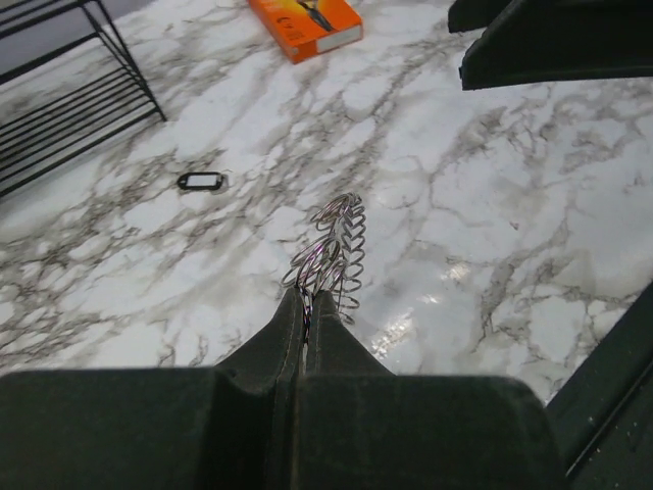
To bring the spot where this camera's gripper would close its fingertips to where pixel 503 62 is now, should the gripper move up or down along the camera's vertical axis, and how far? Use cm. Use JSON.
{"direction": "up", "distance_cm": 8.6}

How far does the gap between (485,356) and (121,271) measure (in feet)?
1.06

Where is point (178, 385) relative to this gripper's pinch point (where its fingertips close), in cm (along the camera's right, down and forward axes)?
(-0.6, -0.7, -11.6)

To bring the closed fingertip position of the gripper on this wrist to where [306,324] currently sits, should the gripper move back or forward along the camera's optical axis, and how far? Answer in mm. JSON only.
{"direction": "back", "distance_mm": 37}

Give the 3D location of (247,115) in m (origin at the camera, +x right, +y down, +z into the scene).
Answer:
(-0.093, -0.152, 0.454)

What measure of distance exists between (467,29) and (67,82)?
51.4 cm

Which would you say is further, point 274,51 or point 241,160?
point 274,51

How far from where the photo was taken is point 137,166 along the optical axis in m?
0.43

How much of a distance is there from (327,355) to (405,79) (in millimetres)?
448

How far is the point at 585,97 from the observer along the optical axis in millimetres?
431

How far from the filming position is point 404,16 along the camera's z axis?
52.4 centimetres

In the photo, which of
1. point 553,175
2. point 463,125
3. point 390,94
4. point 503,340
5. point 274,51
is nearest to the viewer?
point 503,340

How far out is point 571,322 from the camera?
31.4 cm

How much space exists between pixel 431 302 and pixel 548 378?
10.1 cm

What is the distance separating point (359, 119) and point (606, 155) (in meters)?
0.25

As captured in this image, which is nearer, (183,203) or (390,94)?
(183,203)

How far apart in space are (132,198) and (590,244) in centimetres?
43.7

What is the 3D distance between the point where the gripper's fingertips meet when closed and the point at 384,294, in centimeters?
19.6

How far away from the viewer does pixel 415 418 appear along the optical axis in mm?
32

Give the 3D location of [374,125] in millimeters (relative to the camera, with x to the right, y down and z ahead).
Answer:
(50, -135, 433)

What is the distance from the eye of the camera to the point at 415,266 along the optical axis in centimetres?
34.7

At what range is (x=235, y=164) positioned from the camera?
419 mm

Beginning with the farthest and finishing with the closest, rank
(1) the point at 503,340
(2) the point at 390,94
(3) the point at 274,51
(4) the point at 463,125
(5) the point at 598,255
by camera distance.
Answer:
(3) the point at 274,51 → (2) the point at 390,94 → (4) the point at 463,125 → (5) the point at 598,255 → (1) the point at 503,340

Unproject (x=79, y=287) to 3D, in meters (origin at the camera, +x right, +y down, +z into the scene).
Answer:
(-0.228, 0.034, 0.361)

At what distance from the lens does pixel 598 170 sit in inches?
15.07

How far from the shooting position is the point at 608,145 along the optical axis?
0.40 metres
